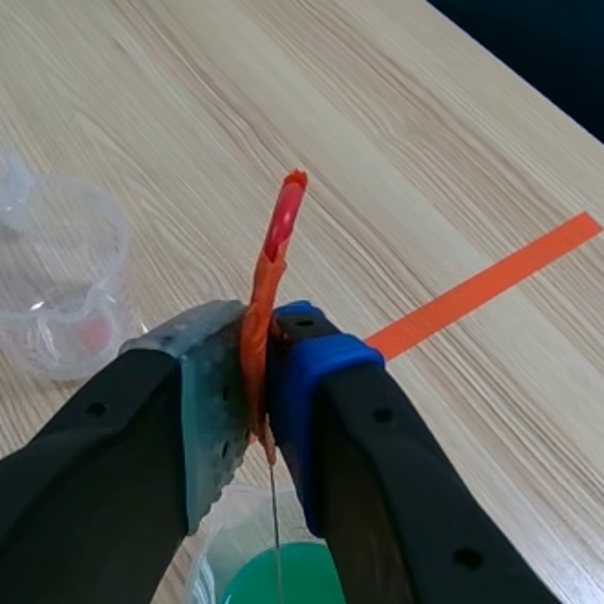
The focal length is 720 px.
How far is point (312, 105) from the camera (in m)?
0.553
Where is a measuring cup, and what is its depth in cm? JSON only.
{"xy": [33, 257], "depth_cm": 46.1}
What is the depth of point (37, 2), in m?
0.605
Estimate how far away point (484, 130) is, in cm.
54.6
